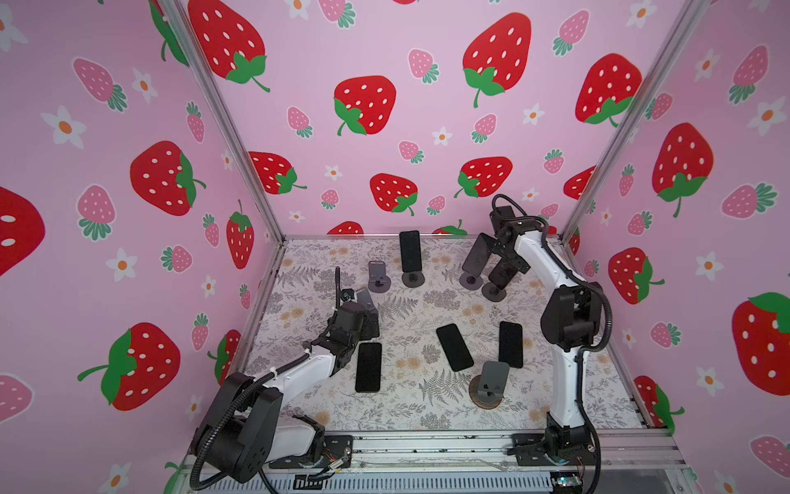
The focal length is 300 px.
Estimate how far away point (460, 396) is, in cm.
84.1
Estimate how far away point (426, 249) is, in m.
1.199
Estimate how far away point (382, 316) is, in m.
1.004
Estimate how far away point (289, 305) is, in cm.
103.0
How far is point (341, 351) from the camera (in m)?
0.655
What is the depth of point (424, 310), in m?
1.021
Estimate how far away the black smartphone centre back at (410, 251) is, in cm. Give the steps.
Opposite edges: (409, 230), (411, 272)
Real span ≈ 14.5 cm
Span in pixels = sqrt((411 - 409)^2 + (272 - 230)^2) = 42 px
Distance = focal length * real span / span in pixels = 300 * 14.5 / 42 = 103.6 cm
